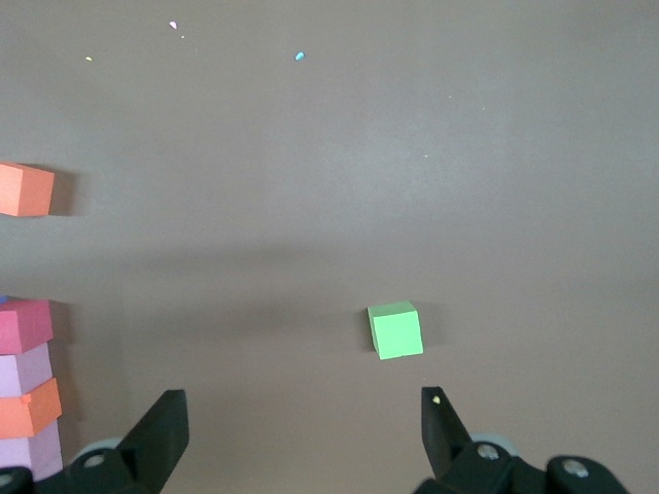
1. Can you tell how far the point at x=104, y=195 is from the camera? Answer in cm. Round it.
57 cm
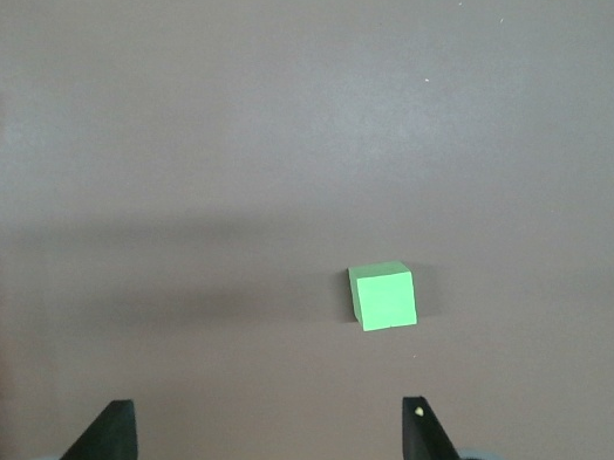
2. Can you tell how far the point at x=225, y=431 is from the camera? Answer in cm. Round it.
57 cm
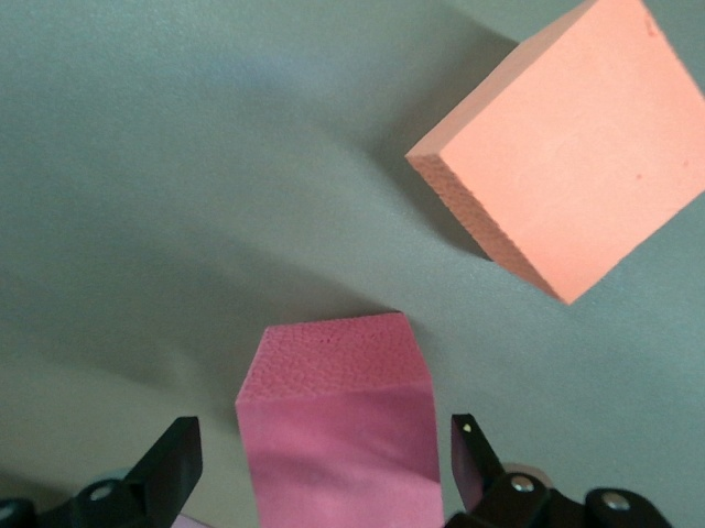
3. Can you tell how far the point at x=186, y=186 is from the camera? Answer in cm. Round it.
17 cm
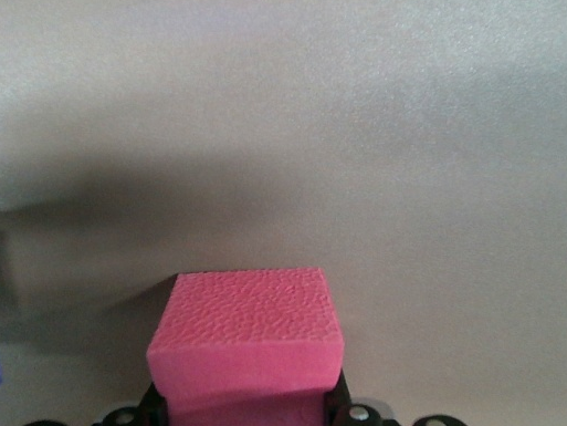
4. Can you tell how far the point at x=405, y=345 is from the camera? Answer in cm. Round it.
19 cm
